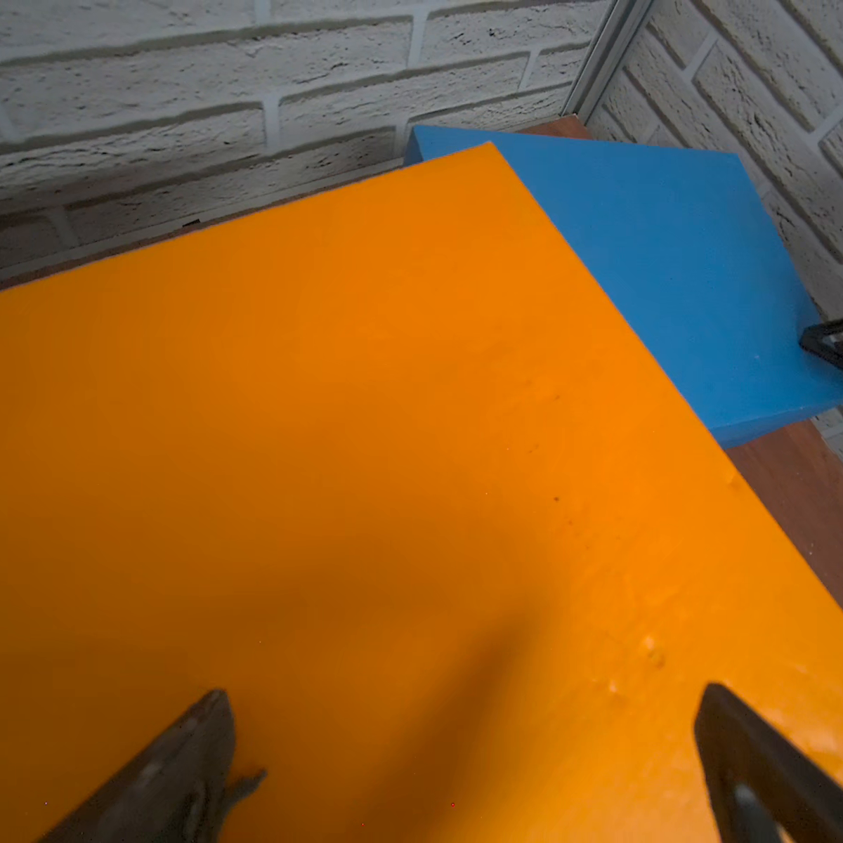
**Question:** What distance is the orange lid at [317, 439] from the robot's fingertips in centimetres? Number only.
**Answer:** 7.0

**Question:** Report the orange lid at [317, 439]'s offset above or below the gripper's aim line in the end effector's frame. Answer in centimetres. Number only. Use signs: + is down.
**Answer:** -3.0

